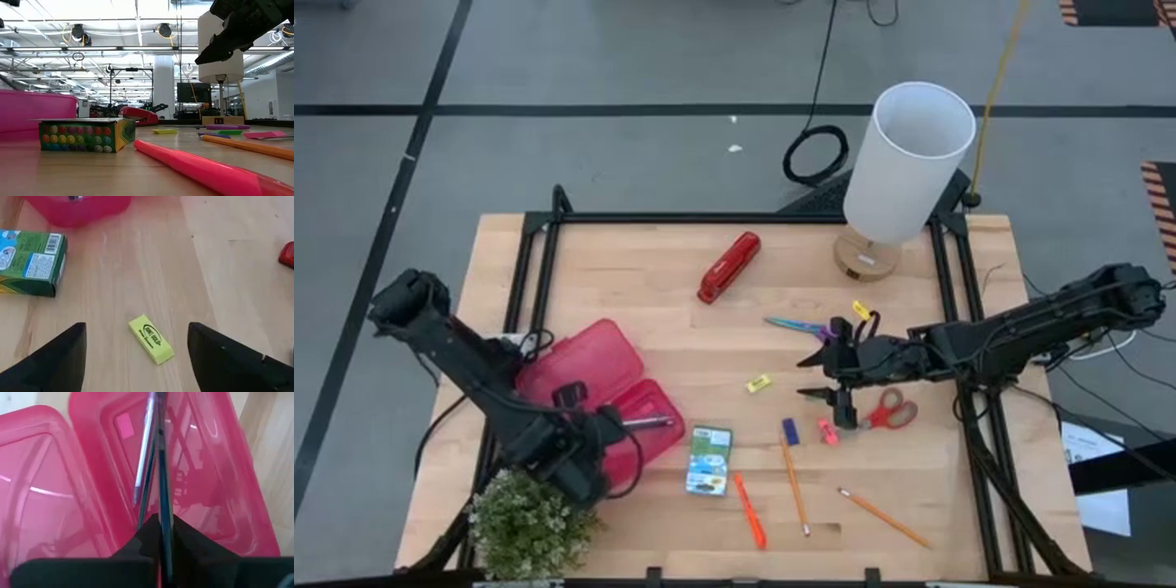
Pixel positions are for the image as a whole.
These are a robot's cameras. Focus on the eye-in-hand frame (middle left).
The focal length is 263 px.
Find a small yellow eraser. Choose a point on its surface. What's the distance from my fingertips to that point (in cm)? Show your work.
Where the fingertips would meet: at (136, 331), depth: about 10.9 cm
Small yellow eraser: at (150, 338), depth: about 25.0 cm
Forward = object depth - fingertip depth = 25.0 - 10.9 = 14.1 cm
Right of the fingertips: about 2.8 cm
Down from the fingertips: about 3.1 cm
Straight-line distance = sqrt(forward^2 + right^2 + down^2) = sqrt(14.1^2 + 2.8^2 + 3.1^2) = 14.7 cm
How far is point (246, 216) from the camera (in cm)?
37.3
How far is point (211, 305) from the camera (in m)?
0.281
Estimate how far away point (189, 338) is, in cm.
10.5
